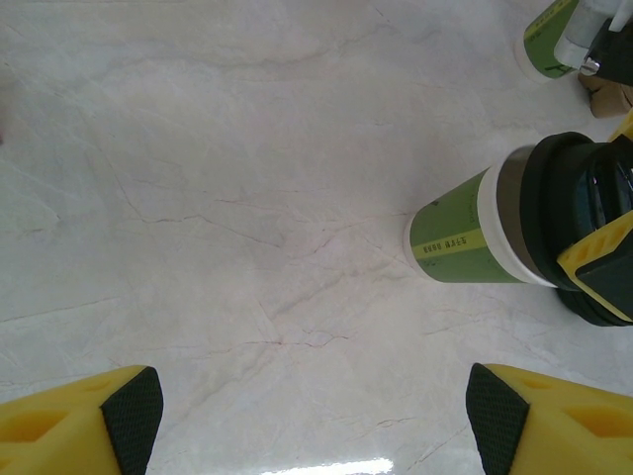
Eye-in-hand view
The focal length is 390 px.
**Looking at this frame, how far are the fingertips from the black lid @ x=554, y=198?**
17.0 centimetres, roughly.

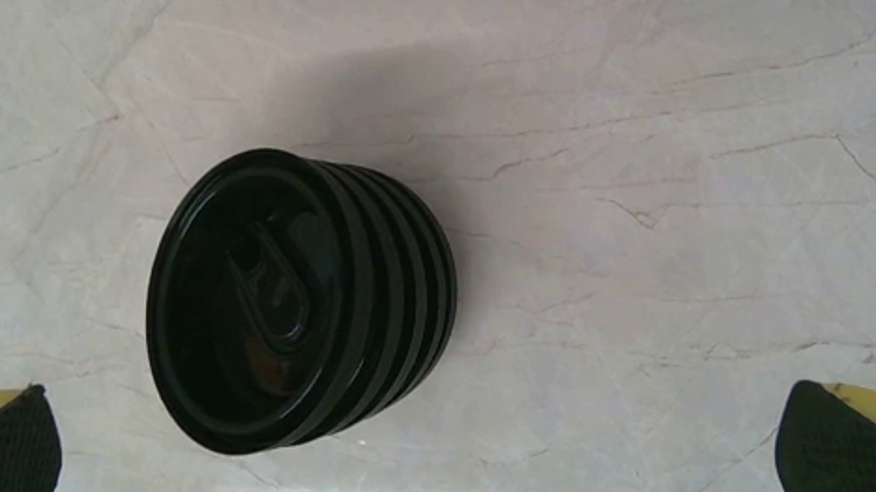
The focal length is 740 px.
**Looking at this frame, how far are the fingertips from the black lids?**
14.2 centimetres, roughly.

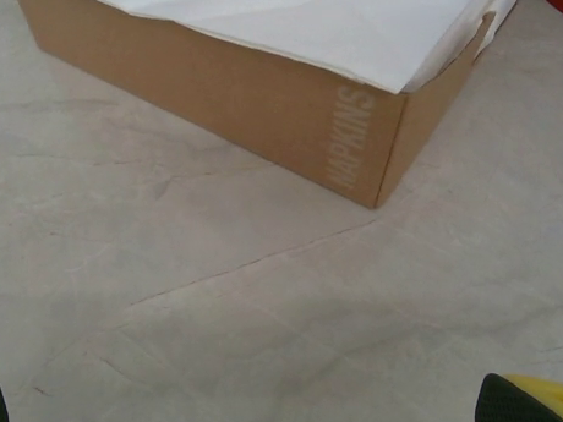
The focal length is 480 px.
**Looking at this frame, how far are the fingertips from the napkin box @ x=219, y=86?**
12.7 centimetres, roughly.

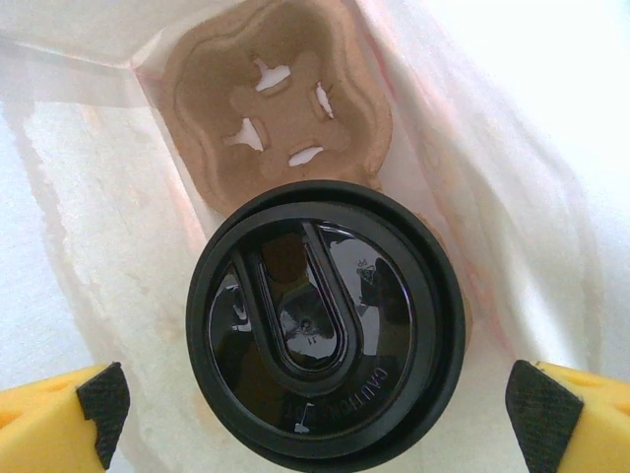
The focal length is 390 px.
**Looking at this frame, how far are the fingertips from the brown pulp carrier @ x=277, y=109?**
16.8 centimetres, roughly.

